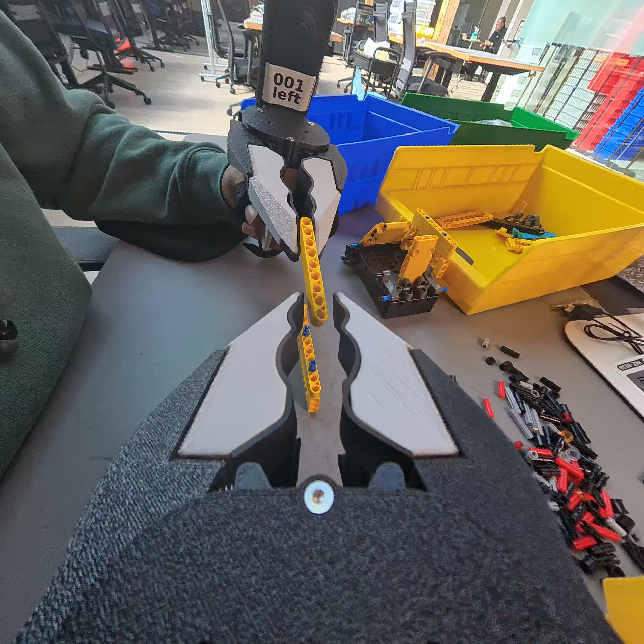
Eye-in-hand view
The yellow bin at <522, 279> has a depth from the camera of 262 millimetres.
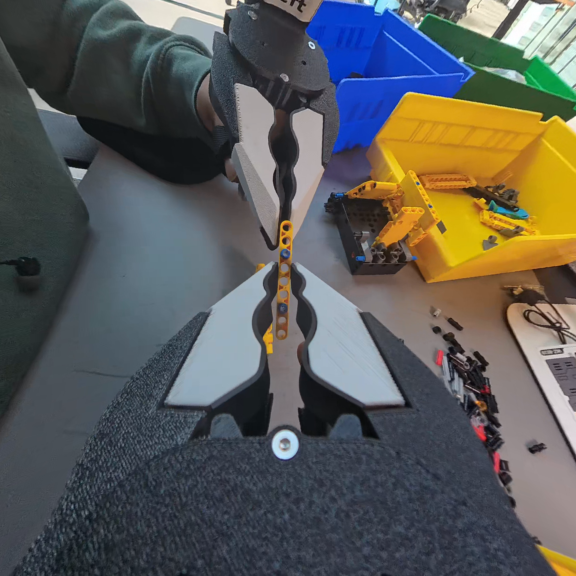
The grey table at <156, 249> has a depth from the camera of 232 millimetres.
